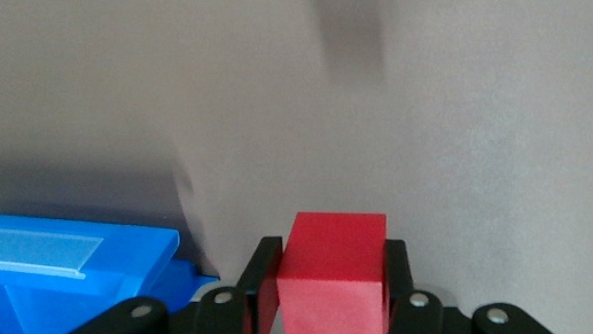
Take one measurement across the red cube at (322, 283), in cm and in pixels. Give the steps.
True size ~ 3.3 cm
Edge pixels: (277, 283), (384, 283)
Size in pixels = 384 - 277 = 107 px
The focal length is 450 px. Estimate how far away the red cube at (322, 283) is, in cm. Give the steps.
Distance from the camera = focal length * true size / size in pixels = 450 * 3.3 / 107 = 13.9 cm
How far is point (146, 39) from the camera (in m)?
0.274
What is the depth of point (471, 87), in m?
0.246
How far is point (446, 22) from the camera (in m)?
0.235
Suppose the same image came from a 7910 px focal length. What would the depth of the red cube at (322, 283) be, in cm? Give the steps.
Distance from the camera = focal length * true size / size in pixels = 7910 * 3.3 / 107 = 244.0 cm
